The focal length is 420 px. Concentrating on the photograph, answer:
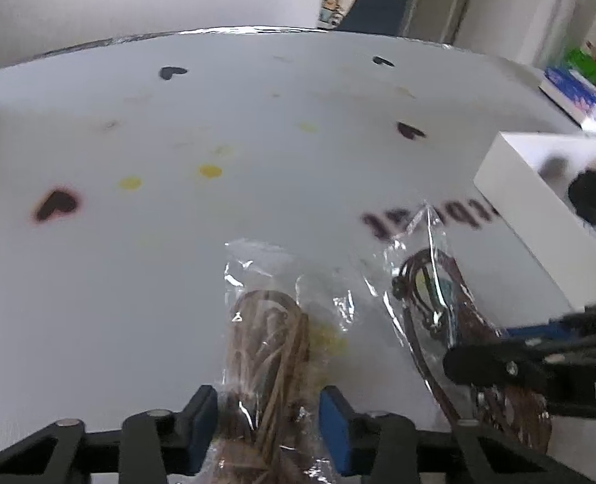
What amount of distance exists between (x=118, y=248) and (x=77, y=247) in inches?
0.95

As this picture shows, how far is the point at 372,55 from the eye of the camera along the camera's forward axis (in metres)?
0.487

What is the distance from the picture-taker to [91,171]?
0.248m

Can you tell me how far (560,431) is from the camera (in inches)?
7.10

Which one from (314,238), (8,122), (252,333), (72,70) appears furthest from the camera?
(72,70)

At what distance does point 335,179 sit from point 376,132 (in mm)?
89

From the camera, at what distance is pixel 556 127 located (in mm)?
495

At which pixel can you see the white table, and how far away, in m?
[103, 282], 0.192 m

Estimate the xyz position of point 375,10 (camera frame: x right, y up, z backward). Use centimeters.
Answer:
(30.9, 90.2, -141.2)

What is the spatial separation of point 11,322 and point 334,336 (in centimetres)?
15.9

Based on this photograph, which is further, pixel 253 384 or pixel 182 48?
pixel 182 48

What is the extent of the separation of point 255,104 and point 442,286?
0.227 metres

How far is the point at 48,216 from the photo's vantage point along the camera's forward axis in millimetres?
216

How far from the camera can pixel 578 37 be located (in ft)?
5.448

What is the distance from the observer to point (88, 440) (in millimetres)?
80

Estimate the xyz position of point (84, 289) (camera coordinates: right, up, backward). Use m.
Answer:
(-0.106, -0.021, -0.187)

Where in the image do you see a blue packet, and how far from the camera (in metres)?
(575, 92), 0.531 metres

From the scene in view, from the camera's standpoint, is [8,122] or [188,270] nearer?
[188,270]

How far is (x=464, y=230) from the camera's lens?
27.7 centimetres
